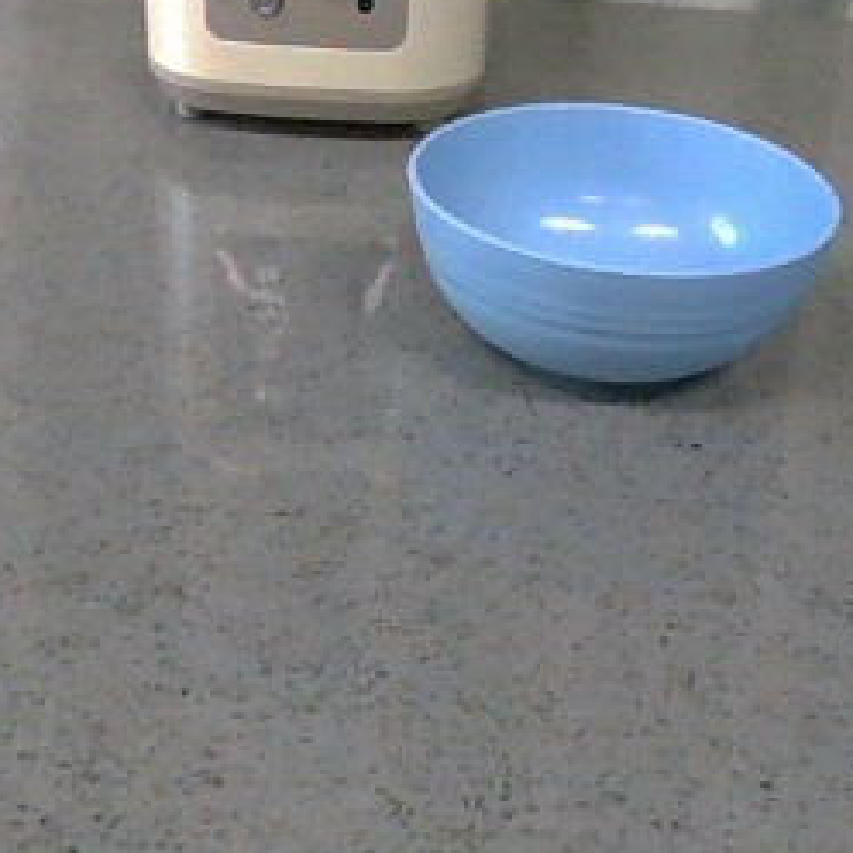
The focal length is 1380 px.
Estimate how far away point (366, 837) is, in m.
0.280
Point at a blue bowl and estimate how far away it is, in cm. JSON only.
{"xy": [607, 276], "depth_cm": 37.5}
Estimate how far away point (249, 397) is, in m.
0.419
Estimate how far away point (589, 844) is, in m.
0.280
